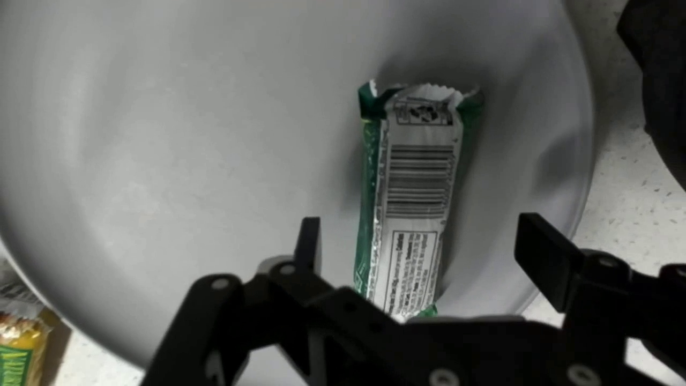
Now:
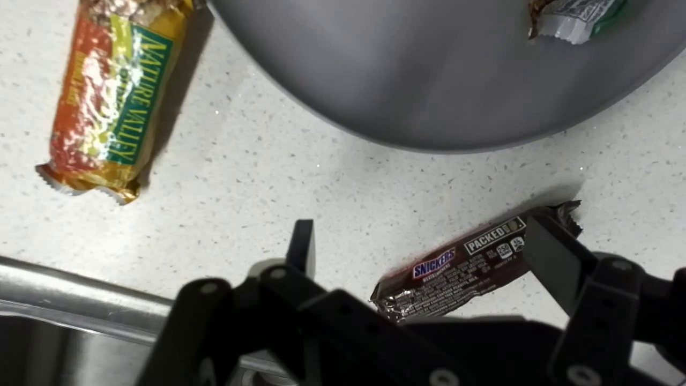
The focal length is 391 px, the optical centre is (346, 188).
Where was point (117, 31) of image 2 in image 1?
out of view
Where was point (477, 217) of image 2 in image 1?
out of view
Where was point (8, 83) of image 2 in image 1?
out of view
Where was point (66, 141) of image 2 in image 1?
out of view
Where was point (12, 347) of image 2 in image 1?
out of view
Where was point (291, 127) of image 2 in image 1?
hidden
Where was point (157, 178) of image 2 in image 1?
out of view
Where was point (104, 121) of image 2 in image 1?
out of view
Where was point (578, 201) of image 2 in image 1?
out of view
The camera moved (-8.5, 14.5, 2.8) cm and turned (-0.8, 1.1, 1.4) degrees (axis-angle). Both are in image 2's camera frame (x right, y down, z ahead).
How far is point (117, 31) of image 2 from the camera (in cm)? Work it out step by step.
Same point in image 1: out of view, so can't triangulate
Estimated depth ≈ 16.1 cm
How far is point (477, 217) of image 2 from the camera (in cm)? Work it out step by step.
Same point in image 1: out of view, so can't triangulate
Estimated depth ≈ 24.6 cm
